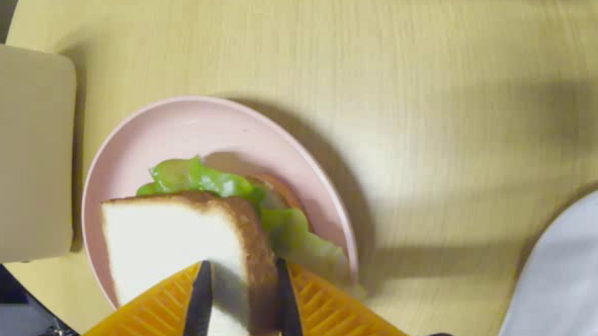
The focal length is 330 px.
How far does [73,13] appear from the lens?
27.9 cm

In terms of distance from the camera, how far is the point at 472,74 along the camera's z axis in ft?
0.524

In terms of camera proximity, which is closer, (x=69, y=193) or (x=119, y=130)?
(x=119, y=130)

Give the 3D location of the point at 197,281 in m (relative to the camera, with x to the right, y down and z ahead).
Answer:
(-0.039, 0.054, 0.122)

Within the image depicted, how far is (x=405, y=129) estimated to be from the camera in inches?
6.93

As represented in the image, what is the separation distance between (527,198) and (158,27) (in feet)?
0.975

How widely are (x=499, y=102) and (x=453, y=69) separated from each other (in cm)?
3.4

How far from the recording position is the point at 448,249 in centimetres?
17.3

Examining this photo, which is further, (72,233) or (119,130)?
(72,233)

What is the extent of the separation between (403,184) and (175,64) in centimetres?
18.6

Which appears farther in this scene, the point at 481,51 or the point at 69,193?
the point at 69,193

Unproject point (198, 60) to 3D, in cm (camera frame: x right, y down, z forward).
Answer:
(-7.0, -8.8, 21.7)

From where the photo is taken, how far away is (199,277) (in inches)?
4.96

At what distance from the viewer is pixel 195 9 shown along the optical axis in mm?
216

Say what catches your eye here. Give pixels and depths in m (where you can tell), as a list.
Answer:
- white tray (596, 268)
- pink plate (166, 137): 0.209 m

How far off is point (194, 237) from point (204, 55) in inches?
5.90

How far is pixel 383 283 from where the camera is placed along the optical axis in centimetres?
18.6

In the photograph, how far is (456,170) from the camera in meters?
0.168
